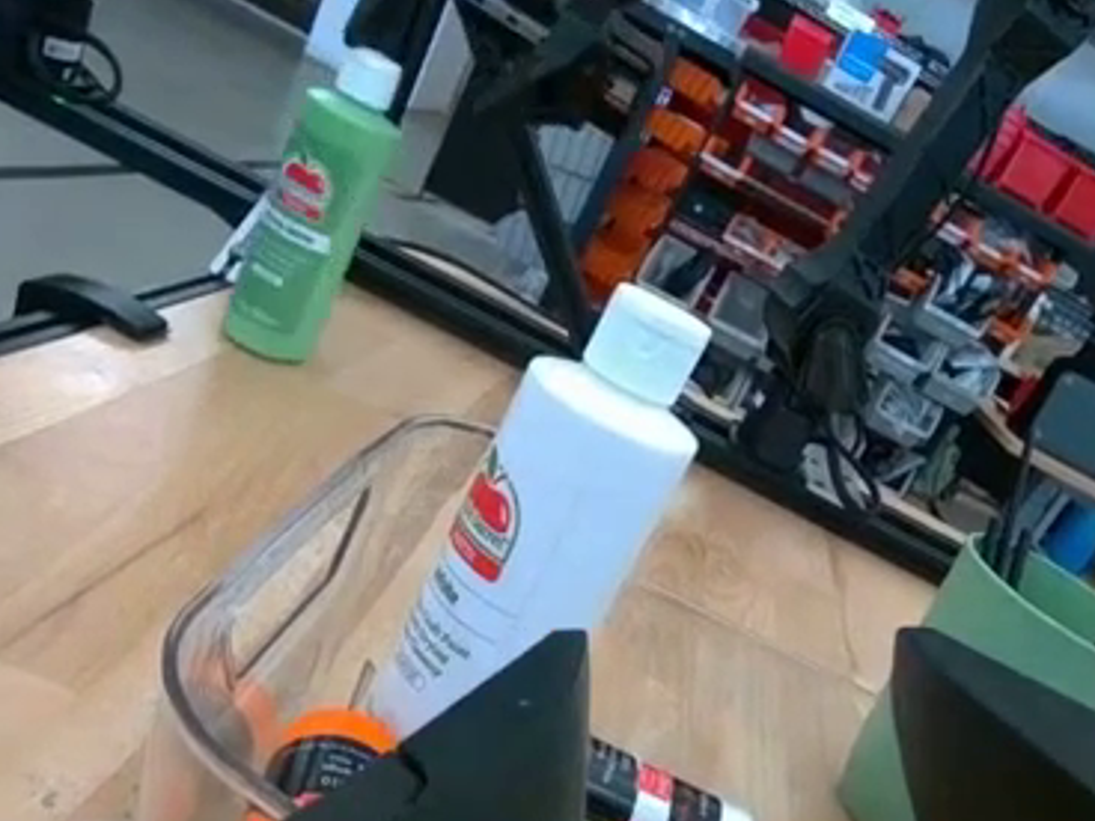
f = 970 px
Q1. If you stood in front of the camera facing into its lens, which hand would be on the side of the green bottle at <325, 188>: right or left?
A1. right

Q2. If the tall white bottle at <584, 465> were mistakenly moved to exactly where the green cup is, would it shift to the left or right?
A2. right

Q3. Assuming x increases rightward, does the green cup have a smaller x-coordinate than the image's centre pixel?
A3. no

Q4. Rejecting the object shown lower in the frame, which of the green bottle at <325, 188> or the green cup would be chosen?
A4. the green bottle

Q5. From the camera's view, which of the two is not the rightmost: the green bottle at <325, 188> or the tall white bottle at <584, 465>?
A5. the green bottle

